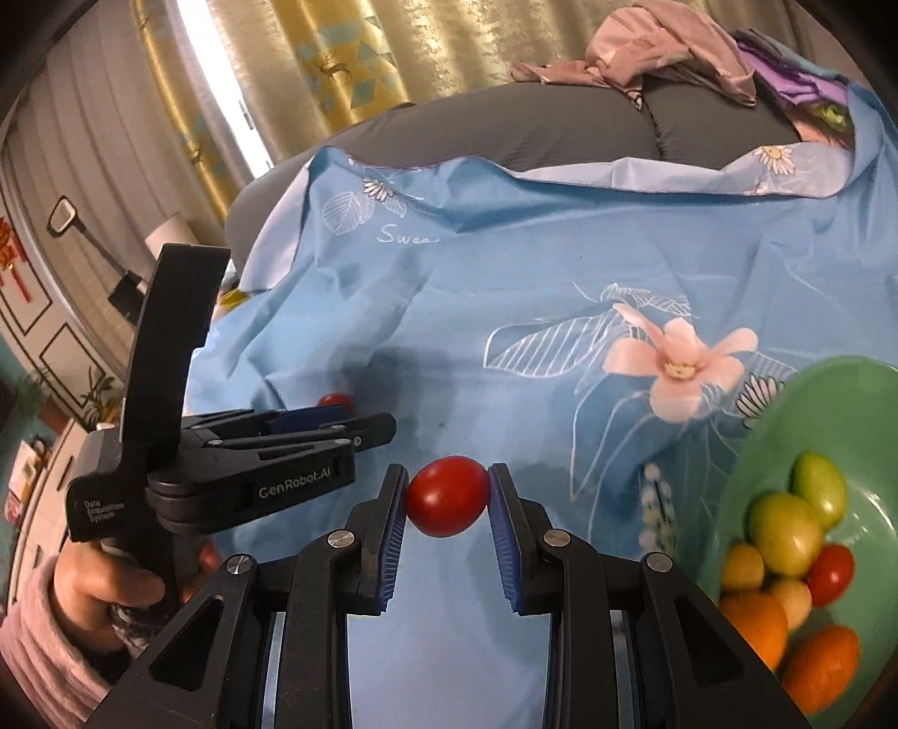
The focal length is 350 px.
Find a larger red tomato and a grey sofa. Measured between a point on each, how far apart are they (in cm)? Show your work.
Larger red tomato: pixel (447, 496), depth ≈ 10.5 cm
Grey sofa: pixel (562, 129), depth ≈ 32.7 cm
Difference across the image ≈ 38.0 cm
Depth difference = 32.7 - 10.5 = 22.2 cm
Distance = sqrt(difference across the image^2 + depth difference^2) = sqrt(38.0^2 + 22.2^2) = 44.0 cm
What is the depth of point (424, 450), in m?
0.203
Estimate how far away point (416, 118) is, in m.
0.371
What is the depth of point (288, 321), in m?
0.372
